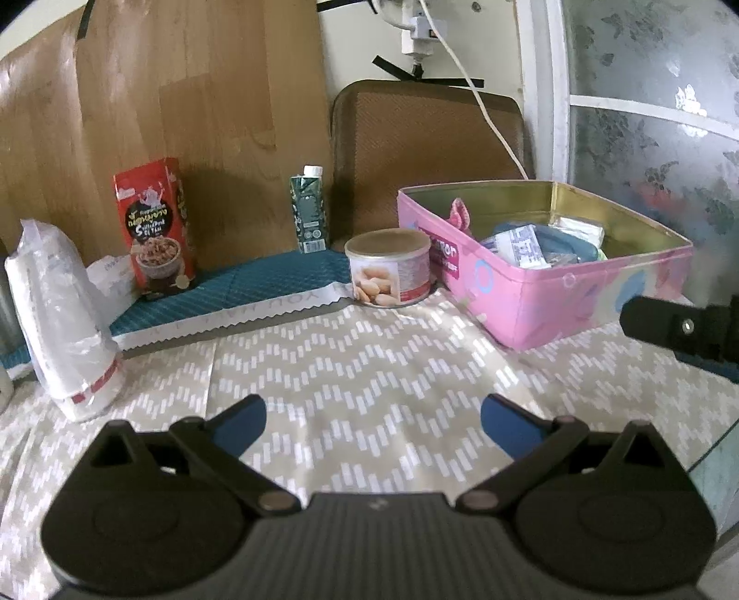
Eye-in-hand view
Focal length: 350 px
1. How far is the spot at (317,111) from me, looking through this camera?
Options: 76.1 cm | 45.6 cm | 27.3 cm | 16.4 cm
45.6 cm
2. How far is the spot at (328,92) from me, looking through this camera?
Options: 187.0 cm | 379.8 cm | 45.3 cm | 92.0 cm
45.3 cm
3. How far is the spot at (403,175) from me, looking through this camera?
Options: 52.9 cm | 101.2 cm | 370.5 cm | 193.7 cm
52.9 cm
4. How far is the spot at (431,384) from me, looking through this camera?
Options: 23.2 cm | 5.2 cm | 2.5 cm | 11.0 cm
23.2 cm
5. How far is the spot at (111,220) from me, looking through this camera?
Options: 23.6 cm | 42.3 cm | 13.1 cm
42.3 cm
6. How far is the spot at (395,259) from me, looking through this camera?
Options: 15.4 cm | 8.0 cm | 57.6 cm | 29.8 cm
29.8 cm
